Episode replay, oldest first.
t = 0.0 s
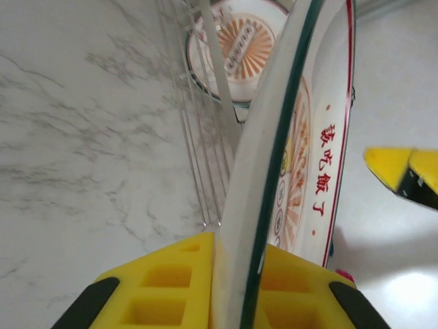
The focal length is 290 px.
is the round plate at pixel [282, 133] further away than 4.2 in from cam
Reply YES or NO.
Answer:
NO.
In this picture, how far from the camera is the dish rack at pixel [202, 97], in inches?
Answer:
19.5 in.
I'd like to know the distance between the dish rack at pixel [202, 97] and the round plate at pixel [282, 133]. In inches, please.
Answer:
17.9 in.
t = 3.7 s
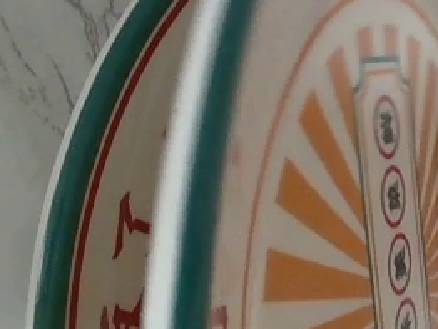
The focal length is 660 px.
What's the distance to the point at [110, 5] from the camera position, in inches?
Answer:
5.0 in.
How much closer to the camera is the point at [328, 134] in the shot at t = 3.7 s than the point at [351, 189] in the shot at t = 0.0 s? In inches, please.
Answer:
25.5 in.
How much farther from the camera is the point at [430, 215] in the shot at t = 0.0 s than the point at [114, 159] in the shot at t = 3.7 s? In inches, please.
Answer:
22.0 in.
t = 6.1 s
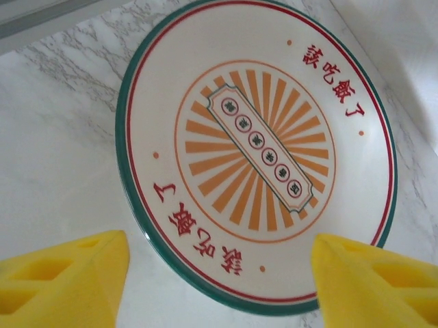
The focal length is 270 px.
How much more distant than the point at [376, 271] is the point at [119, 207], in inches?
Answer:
3.2 in.
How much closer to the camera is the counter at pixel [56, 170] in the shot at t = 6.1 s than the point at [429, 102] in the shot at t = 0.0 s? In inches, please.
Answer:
20.1 in.
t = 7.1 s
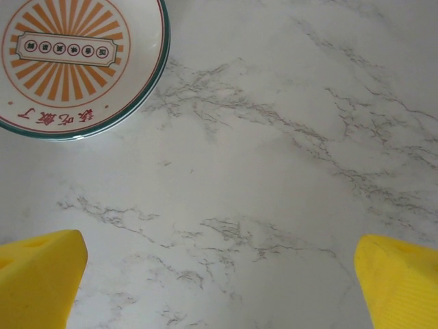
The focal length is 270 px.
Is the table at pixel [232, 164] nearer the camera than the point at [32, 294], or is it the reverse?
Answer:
The point at [32, 294].
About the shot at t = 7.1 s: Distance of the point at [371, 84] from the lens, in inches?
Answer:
10.8 in.
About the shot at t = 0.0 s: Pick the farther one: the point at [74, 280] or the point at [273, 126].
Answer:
The point at [74, 280].
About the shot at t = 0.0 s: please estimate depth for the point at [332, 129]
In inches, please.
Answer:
7.5 in.
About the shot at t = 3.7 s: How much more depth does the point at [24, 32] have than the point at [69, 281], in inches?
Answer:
0.8 in.
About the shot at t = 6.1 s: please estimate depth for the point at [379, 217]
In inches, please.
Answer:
7.4 in.
